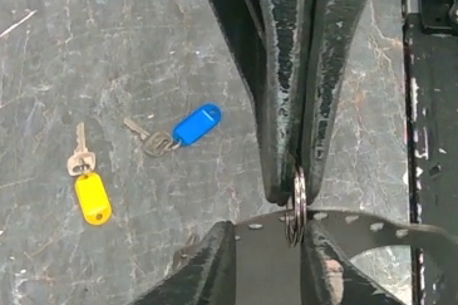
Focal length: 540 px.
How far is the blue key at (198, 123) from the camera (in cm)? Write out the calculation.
Real span ≈ 4.7 cm
Endpoints: (177, 140), (219, 107)
Span in the image = √((219 − 177)² + (140 − 107)²) = 53 px
Depth = focal length × real span ÷ span in the image = 540 × 4.7 ÷ 53 = 47.9 cm
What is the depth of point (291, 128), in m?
0.13
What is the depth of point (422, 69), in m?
0.49
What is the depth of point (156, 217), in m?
0.44
